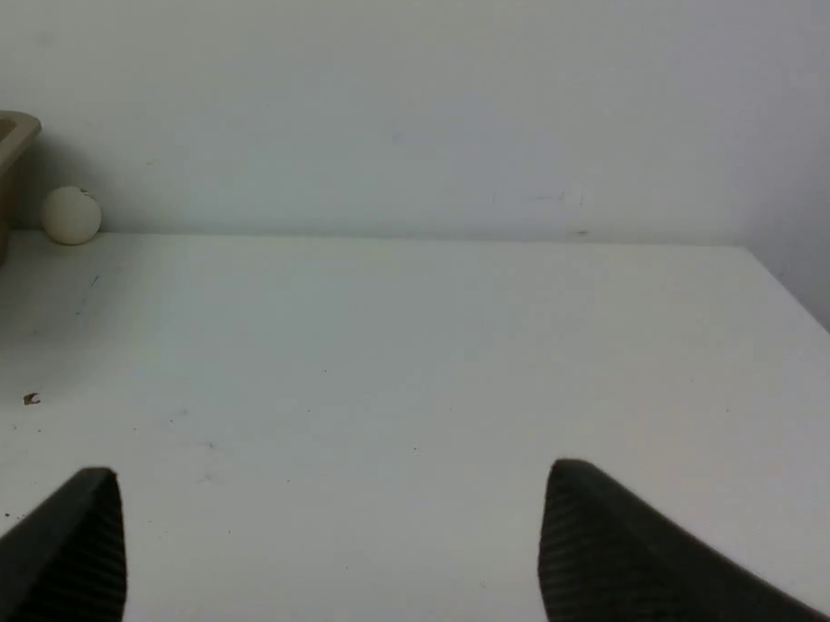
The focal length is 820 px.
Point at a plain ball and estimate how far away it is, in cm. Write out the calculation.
Position in the image: (71, 212)
Edge pixels: (41, 215), (100, 215)
Apparent span = 100 - 41 = 59 px
True span ≈ 4.0 cm
Distance from the camera = focal length * true span / apparent span = 820 * 4.0 / 59 = 55.6 cm
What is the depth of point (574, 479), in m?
0.107
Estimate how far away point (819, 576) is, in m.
0.324
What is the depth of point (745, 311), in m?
0.513
